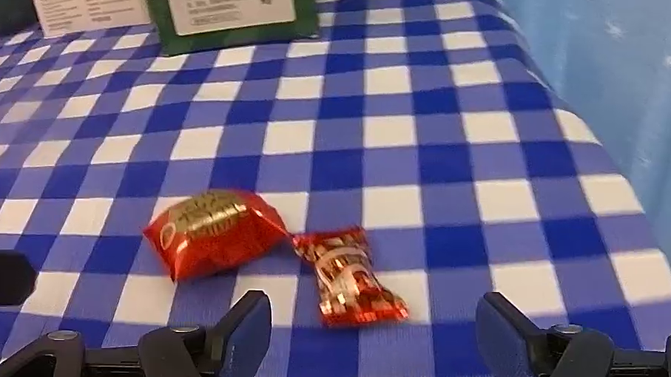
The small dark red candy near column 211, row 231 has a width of 1.4 inches.
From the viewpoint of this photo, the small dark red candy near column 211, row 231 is 9.0 inches away.
